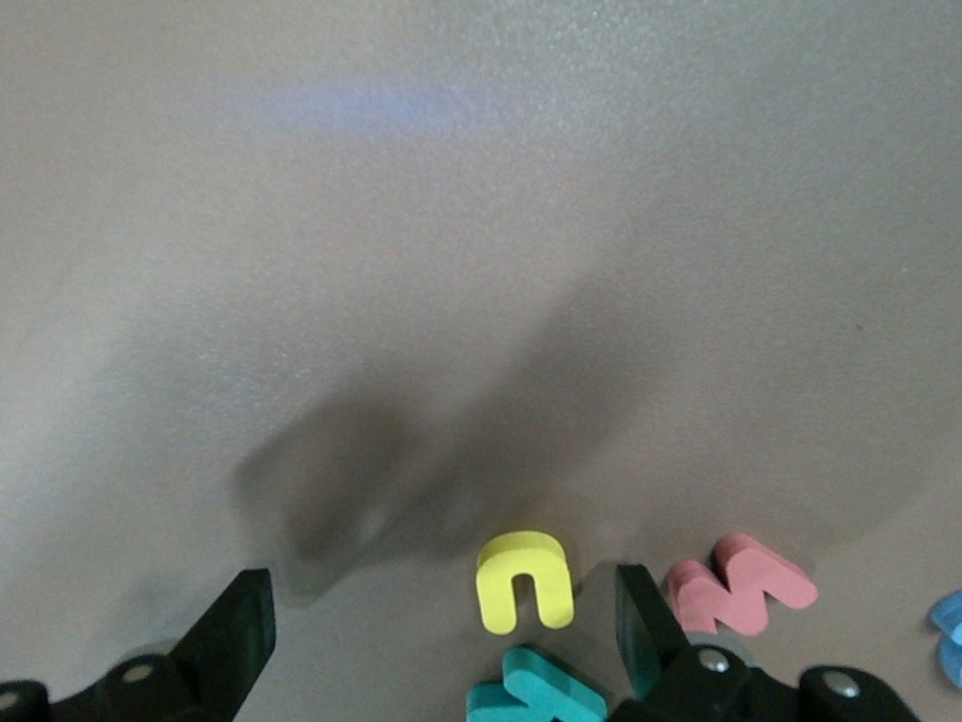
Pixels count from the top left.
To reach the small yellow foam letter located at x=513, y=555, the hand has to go right.
